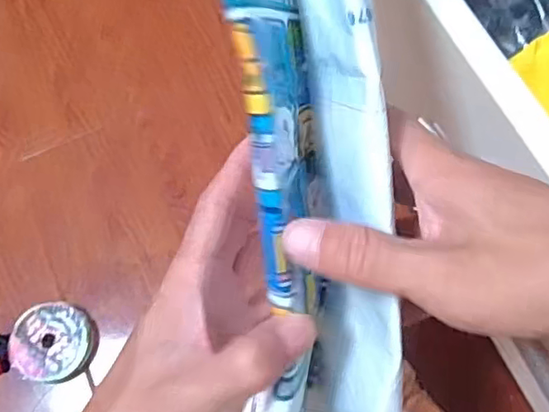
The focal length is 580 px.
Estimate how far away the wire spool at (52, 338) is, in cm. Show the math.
Endpoints: (7, 344), (99, 344)
True size ≈ 9.7 cm
Apparent size = 99 − 7 = 92 px
Distance from the camera = focal length × true size / apparent size = 580 × 9.7 / 92 = 61.2 cm
